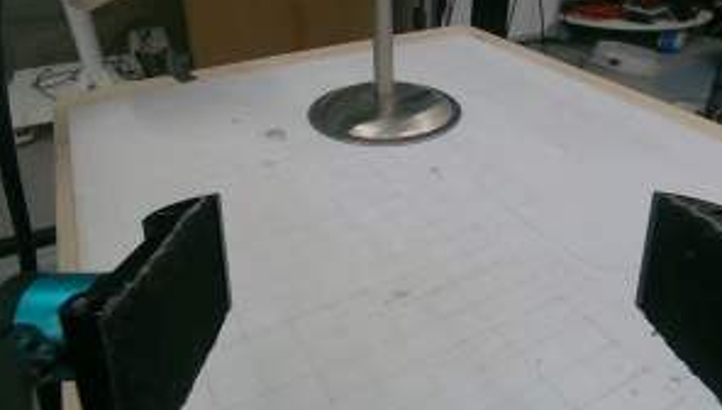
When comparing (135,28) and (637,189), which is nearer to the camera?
(637,189)

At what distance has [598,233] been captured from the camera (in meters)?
0.345

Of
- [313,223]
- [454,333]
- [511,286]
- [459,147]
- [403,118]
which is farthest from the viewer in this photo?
[403,118]

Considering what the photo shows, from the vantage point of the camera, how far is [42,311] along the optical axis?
70 mm

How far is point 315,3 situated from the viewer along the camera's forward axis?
2033mm

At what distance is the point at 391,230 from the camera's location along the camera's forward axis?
356 millimetres

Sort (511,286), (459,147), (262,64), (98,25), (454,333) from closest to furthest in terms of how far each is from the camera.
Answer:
(454,333), (511,286), (459,147), (262,64), (98,25)

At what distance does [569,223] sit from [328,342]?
0.611 feet

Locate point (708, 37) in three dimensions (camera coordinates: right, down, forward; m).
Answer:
(2.121, -1.020, 3.140)

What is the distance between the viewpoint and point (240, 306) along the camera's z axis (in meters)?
0.302

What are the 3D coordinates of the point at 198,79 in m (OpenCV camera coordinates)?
(-0.190, -0.148, 0.627)

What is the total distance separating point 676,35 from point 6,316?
3.496m

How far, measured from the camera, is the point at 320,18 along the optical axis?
2065mm

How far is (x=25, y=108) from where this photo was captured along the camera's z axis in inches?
87.60

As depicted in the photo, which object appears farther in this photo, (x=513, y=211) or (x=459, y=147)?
(x=459, y=147)

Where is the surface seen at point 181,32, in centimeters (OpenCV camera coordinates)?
(-80.6, -77.6, 240.6)

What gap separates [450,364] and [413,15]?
2297mm

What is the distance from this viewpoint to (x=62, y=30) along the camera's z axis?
2.418 m

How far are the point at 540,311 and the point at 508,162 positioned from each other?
170 millimetres

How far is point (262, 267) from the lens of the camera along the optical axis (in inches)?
12.98

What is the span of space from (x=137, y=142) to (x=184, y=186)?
0.103m

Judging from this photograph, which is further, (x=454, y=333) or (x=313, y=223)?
(x=313, y=223)

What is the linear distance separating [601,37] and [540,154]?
308.2 cm
